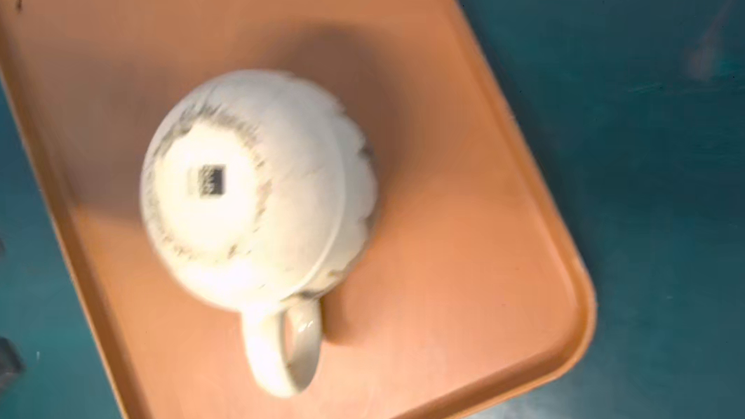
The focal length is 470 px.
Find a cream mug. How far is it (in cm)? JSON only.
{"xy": [257, 196], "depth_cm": 17.5}
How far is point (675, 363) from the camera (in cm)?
22.0
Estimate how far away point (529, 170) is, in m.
0.23
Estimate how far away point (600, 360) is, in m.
0.23
